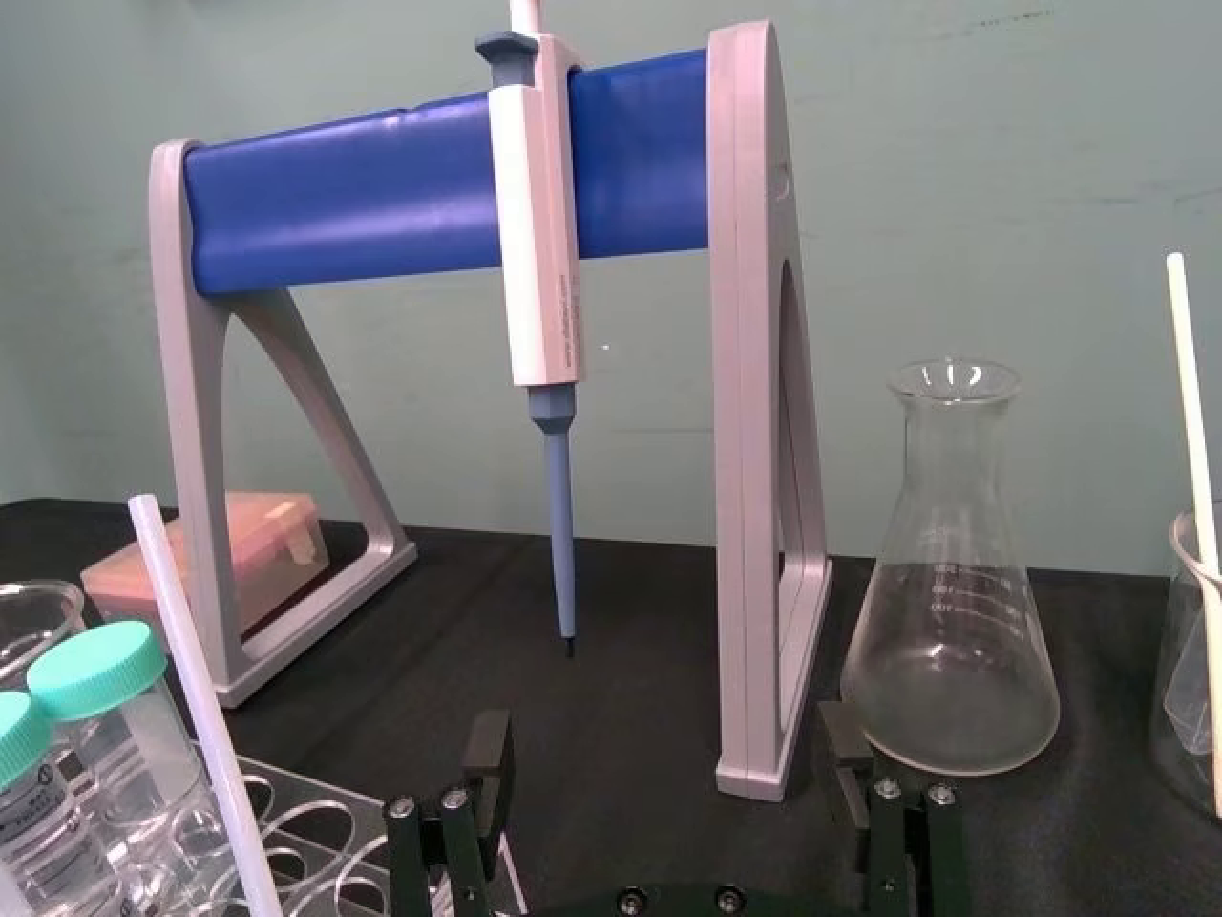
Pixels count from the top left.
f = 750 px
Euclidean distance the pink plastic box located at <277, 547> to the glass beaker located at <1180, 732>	48.1 cm.
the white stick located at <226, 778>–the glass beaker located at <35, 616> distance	15.5 cm.
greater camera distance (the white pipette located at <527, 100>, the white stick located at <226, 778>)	The white pipette.
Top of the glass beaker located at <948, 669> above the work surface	14.8 cm.
